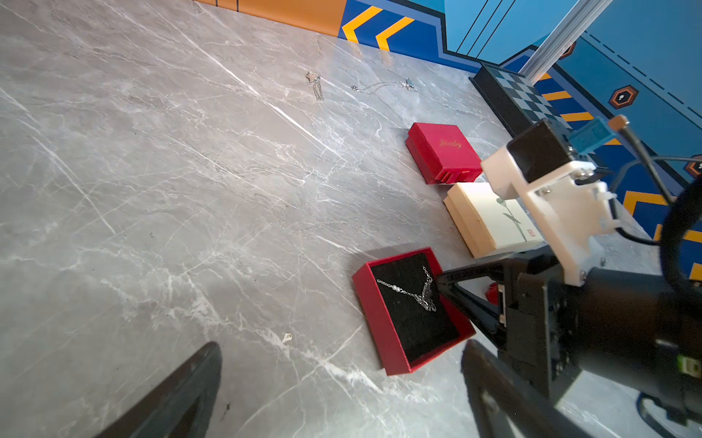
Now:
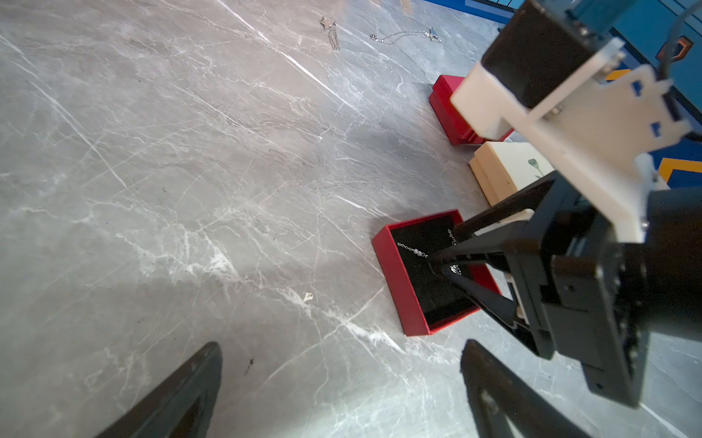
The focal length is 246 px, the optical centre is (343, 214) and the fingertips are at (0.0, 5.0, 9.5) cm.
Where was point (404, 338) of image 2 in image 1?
[381, 377]
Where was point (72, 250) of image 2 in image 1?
[57, 297]
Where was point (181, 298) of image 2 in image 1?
[161, 343]
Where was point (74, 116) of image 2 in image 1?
[70, 167]
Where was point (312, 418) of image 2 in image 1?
out of view
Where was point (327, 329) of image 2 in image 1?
[305, 371]
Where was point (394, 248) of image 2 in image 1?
[374, 284]
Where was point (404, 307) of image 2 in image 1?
[383, 345]
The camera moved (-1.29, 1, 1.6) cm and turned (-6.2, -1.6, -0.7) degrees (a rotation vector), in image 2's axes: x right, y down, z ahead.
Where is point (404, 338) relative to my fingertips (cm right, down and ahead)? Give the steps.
Same point in image 1: (381, 377)
Lens distortion: small
Corrected for the turn = (381, 377) rotated by (6.2, 1.6, 0.7) degrees = (384, 342)
Shift in x = 384 - 404 = -20 px
Pixels from centre = 384 - 343 = 41 px
Depth = (focal length * move right - pixels from centre * move ahead) / shift = (246 * (-1.29) - 41 * 1.6) / (-20) = (-317.34 - 65.6) / (-20) = -382.94 / (-20) = 19.1 cm
Right of the camera ~ 4.7 cm
Down from the camera ~ 9.1 cm
From the fingertips = (right, down, depth) - fingertips = (4.7, 9.1, 19.1) - (0.0, 5.0, 9.5) = (4.7, 4.1, 9.6) cm
Between the fingers? no
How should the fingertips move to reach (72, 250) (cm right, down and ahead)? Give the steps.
Same point in image 1: (57, 297)
Lens distortion: small, but non-square pixels can throw off triangulation
Estimated depth ~ 15.9 cm
Right of the camera = (x - centre x) * depth / focal length = (72 - 343) * 15.9 / 246 = -17.5 cm
Down from the camera = (y - centre y) * depth / focal length = (250 - 214) * 15.9 / 246 = 2.3 cm
From the fingertips = (right, down, depth) - fingertips = (-17.5, 2.3, 15.9) - (0.0, 5.0, 9.5) = (-17.5, -2.7, 6.4) cm
Between the fingers? no
